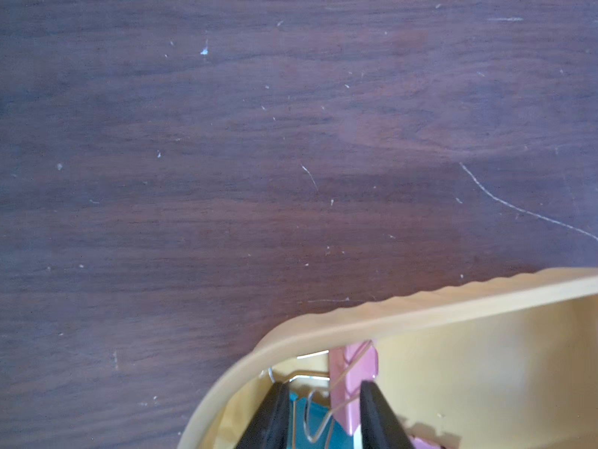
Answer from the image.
Estimate the distance from the camera to pixel column 228, row 96.
A: 14.1 centimetres
B: 30.2 centimetres
=> A
Tell me the distance from the camera to pixel column 374, row 15.
A: 8.4 centimetres
B: 14.4 centimetres
C: 42.7 centimetres
D: 24.8 centimetres
=> B
Checking: how far is pixel column 471, row 229 from pixel column 228, row 96?
A: 15.5 centimetres
B: 10.0 centimetres
C: 37.5 centimetres
D: 24.1 centimetres
=> A
I want to know how far pixel column 270, row 232 is from the camera.
A: 3.9 centimetres
B: 2.1 centimetres
C: 7.4 centimetres
D: 14.0 centimetres
=> D
Estimate the true distance between pixel column 89, row 205 and pixel column 38, row 179.
A: 3.8 centimetres
B: 2.5 centimetres
=> B
